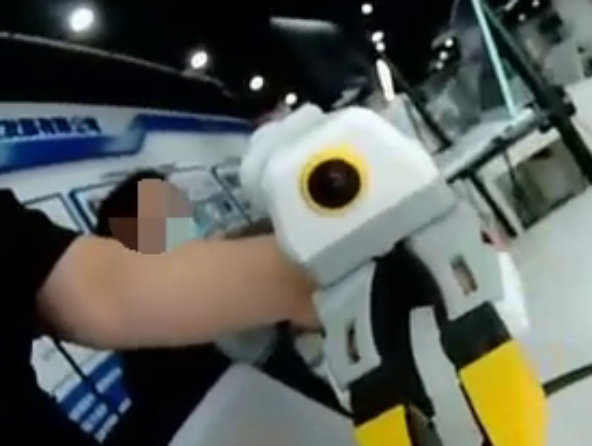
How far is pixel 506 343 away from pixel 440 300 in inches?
1.70

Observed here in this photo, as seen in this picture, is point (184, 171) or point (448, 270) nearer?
point (448, 270)

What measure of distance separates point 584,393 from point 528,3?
5.326m

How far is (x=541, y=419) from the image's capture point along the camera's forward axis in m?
0.107

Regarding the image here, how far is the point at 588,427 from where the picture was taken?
217mm

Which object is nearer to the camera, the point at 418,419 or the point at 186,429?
the point at 418,419

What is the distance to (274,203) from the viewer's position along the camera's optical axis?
195mm

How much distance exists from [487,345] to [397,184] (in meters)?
0.079

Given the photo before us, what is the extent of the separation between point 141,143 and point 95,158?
472 millimetres

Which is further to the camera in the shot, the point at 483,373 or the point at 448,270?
the point at 448,270

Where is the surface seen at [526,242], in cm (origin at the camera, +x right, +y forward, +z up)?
(32.3, 58.6, -2.2)

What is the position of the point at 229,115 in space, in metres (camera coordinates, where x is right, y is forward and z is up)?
(-0.702, 4.389, 1.043)

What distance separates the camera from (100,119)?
2882 millimetres

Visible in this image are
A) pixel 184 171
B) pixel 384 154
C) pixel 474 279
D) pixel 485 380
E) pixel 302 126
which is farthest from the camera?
pixel 184 171

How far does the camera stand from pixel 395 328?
19.0 centimetres

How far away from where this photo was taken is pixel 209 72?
388.0 cm

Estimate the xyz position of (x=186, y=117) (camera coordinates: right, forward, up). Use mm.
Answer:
(-975, 3749, 890)

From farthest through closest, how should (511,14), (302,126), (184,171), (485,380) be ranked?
1. (511,14)
2. (184,171)
3. (302,126)
4. (485,380)

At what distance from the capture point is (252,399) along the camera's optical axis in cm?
38.2

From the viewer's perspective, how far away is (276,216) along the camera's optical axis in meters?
0.198

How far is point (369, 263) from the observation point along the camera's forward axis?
212 mm

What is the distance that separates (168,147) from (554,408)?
3.384 meters

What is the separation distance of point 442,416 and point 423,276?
246 mm
